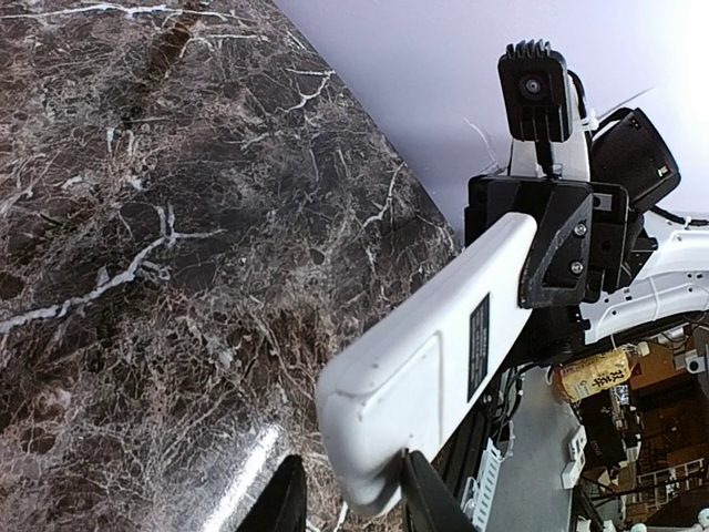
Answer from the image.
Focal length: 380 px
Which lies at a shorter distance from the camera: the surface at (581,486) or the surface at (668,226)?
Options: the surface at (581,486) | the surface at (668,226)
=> the surface at (668,226)
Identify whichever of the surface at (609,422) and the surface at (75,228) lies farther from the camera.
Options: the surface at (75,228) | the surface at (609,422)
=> the surface at (609,422)
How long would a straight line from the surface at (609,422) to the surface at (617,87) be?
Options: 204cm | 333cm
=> 333cm
